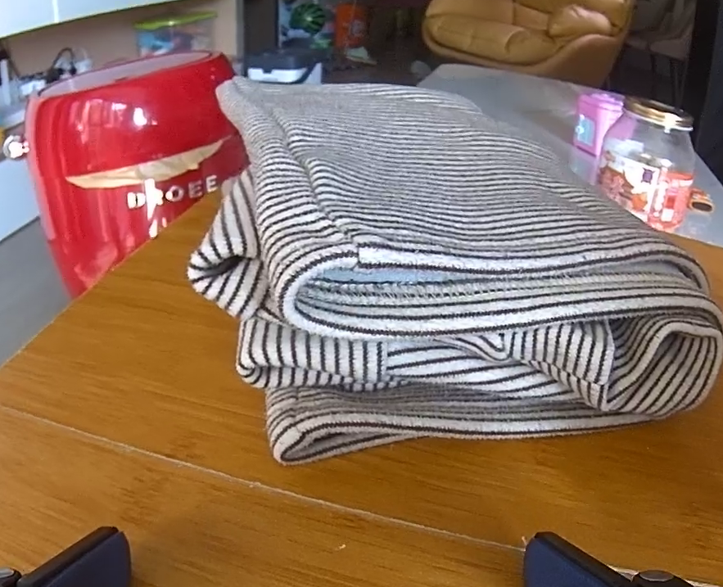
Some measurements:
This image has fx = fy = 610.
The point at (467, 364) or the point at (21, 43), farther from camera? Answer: the point at (21, 43)
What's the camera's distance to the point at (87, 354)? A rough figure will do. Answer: 22 centimetres
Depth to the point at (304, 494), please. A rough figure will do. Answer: 17 centimetres
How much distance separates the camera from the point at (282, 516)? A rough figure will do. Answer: 16 centimetres
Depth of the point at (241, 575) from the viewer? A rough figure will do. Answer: 14 centimetres
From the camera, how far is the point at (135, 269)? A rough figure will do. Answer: 28 centimetres
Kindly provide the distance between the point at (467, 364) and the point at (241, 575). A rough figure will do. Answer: 9 centimetres
